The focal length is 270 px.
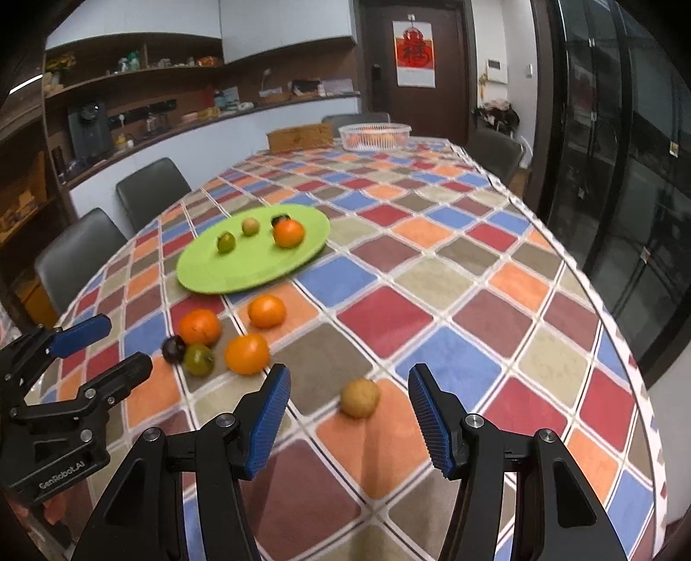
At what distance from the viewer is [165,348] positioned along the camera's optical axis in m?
0.203

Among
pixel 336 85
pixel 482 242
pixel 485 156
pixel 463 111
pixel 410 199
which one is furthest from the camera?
pixel 463 111

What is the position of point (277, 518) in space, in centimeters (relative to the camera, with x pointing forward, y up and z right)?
(11.9, -13.7, -4.5)

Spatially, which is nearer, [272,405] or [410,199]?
[272,405]

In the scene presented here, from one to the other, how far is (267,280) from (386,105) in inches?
93.22

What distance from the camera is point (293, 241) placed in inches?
12.68

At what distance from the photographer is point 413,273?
286 millimetres

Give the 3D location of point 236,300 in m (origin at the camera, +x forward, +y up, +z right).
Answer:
(0.274, -0.004, -0.123)

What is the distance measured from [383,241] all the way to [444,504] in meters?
0.298

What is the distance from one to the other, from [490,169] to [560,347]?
0.587 meters

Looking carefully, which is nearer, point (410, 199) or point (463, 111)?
point (410, 199)

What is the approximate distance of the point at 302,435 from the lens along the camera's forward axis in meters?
0.164

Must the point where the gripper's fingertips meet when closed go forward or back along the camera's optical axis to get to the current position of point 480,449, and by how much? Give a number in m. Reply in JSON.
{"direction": "back", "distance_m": 0.067}

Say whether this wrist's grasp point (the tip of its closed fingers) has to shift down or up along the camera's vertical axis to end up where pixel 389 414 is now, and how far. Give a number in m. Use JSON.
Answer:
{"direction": "down", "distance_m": 0.045}

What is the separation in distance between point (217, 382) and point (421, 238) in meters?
0.292

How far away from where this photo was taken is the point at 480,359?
7.76 inches

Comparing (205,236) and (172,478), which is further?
(205,236)

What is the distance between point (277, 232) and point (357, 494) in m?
0.295

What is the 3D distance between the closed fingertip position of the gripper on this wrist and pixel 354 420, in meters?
0.064

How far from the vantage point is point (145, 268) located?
0.365 metres

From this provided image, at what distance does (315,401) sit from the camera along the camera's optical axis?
7.22 inches

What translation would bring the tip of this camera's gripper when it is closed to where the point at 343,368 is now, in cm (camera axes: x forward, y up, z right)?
(7.5, -1.9, -0.6)

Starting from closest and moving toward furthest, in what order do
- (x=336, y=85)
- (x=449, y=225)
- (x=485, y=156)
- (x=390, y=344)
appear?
(x=390, y=344)
(x=449, y=225)
(x=485, y=156)
(x=336, y=85)

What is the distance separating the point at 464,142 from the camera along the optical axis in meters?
1.990

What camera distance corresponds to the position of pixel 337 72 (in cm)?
157.5

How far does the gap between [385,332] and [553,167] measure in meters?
1.933

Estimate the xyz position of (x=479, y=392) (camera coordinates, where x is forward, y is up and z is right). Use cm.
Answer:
(17.5, -7.2, 9.8)
